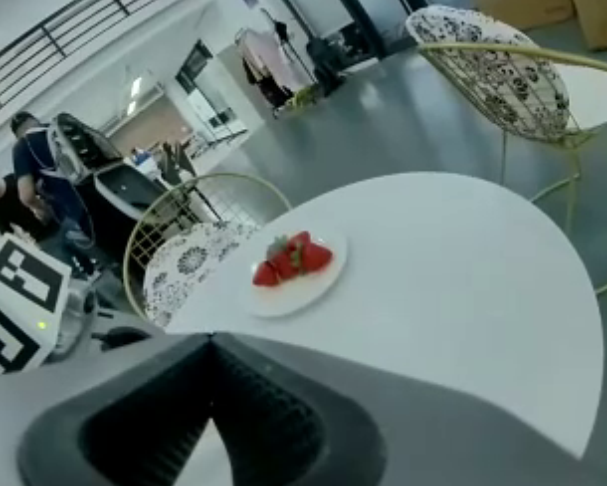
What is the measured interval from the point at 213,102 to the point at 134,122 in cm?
155.5

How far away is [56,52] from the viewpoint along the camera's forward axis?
9.500ft

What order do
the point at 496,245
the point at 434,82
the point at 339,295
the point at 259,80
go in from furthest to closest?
the point at 259,80 → the point at 434,82 → the point at 339,295 → the point at 496,245

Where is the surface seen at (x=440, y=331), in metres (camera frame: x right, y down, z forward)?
(0.109, 0.070, 0.240)

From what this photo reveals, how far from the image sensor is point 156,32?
141.60 inches

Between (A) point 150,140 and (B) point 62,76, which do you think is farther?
(A) point 150,140

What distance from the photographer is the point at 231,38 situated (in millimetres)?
4498

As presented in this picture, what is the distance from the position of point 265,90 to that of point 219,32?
5.298 ft

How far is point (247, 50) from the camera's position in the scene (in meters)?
3.982

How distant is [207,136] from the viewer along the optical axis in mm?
5270

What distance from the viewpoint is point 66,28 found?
2.917m

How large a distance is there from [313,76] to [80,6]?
3953 millimetres

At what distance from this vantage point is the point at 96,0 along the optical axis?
302.1cm

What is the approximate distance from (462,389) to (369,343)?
3.39 inches

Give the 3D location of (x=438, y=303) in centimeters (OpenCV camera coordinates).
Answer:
(11.5, 5.2, 25.9)

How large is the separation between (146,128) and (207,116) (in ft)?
4.000

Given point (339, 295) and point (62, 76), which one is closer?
point (339, 295)

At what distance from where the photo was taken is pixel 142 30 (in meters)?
3.473

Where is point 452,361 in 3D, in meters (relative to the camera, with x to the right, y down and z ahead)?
(0.110, 0.086, 0.218)

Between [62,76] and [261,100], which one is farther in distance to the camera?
[261,100]

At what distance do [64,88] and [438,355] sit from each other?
500.2cm

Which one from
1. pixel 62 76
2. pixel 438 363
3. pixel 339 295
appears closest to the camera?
pixel 438 363

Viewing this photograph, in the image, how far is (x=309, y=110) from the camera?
4.008 m
